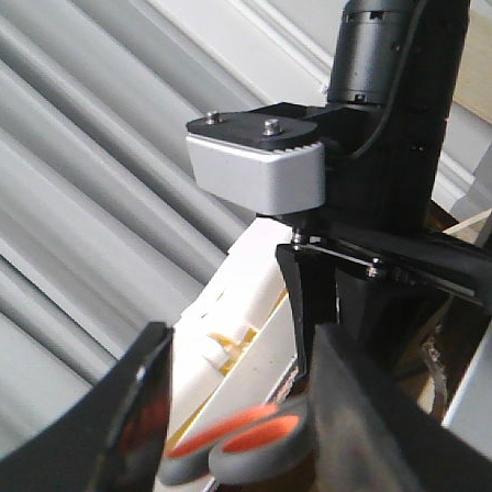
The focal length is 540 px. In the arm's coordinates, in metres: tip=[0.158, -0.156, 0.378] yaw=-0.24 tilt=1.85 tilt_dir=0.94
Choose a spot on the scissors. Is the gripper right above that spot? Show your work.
Scissors: at (255, 445)
Going straight down, the gripper lands at: (327, 433)
Offset right in the image ≈ -0.027 m
Offset up in the image ≈ 0.077 m, ignoring height (the point only appears below the landing spot because of the viewpoint)
Image right, in the arm's axes = (cos(yaw), sin(yaw)) = (cos(-0.24), sin(-0.24)) = (0.971, -0.238)
Image up, in the arm's axes = (-sin(yaw), cos(yaw)) = (0.238, 0.971)
Move = offset right × image right + offset up × image up = -0.027 × (0.971, -0.238) + 0.077 × (0.238, 0.971) = (-0.008, 0.081) m
Goal = tip + move = (0.158, -0.156) + (-0.008, 0.081) = (0.150, -0.075) m
Length of the move = √((-0.008)² + 0.081²) = 0.081 m
Lined up (within 0.02 m)? 0.081 ≥ 0.02, so no
